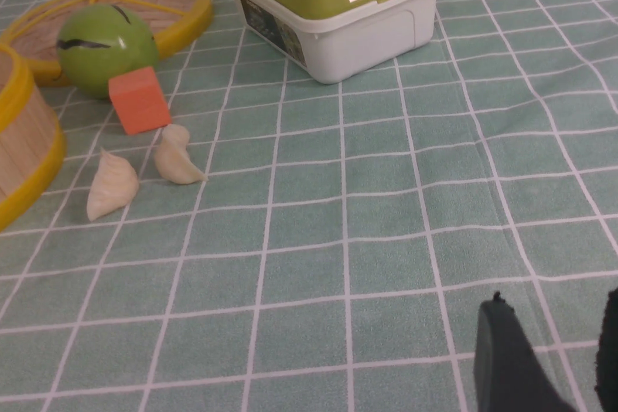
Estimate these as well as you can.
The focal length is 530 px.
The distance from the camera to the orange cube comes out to 16 in.
